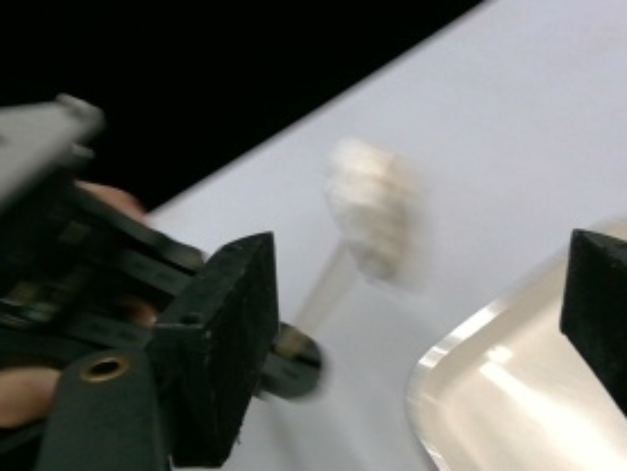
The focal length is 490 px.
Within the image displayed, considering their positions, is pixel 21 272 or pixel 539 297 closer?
pixel 21 272

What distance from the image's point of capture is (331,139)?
44.6 centimetres

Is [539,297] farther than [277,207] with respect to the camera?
No

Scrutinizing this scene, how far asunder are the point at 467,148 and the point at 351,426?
20.8 cm

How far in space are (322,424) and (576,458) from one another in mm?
114

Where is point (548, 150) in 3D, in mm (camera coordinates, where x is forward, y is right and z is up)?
(296, 150, 54)

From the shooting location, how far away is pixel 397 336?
0.252m

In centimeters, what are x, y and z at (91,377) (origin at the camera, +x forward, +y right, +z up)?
(7.0, -2.9, -1.9)

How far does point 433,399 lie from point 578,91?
0.817 ft

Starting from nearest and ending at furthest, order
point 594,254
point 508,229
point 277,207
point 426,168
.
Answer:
point 594,254, point 508,229, point 426,168, point 277,207

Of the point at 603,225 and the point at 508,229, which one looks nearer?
the point at 603,225

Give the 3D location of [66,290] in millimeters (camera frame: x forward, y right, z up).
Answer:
(190, -88, -20)

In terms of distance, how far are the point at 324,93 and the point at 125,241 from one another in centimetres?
90.0

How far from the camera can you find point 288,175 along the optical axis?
1.422 feet

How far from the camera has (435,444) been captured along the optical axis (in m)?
0.192

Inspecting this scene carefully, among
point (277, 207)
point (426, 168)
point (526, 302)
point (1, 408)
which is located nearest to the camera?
point (1, 408)

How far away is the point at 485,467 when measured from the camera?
0.184 meters

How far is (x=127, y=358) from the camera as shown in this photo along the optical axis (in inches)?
2.82

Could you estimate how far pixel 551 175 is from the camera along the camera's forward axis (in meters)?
0.281

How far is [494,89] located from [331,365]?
259 millimetres

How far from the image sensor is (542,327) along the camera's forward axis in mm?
213

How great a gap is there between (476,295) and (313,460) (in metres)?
0.112

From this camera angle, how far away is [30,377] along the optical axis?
190 mm
